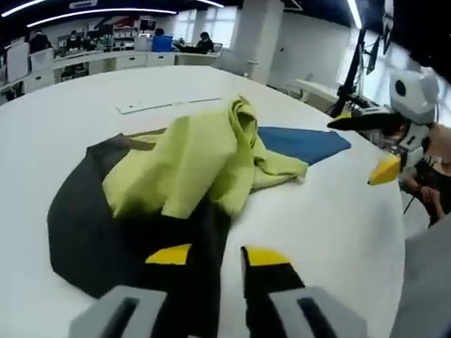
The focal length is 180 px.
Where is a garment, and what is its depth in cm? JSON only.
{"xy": [210, 155], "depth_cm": 16.0}
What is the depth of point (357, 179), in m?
0.30
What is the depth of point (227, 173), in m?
0.20
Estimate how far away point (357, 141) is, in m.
0.49
